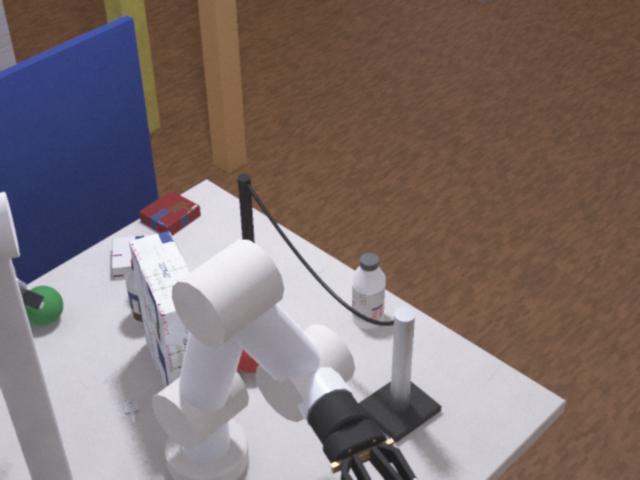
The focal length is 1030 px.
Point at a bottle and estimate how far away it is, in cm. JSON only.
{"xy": [368, 291], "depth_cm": 165.5}
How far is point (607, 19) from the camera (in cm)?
374.2
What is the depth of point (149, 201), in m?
2.218
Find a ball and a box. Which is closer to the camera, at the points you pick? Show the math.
Ball: pixel (49, 308), depth ≈ 168.5 cm
Box: pixel (170, 213), depth ≈ 190.7 cm
Comparison: 168.5 < 190.7
Closer to the camera: ball
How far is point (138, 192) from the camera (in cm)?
218.0
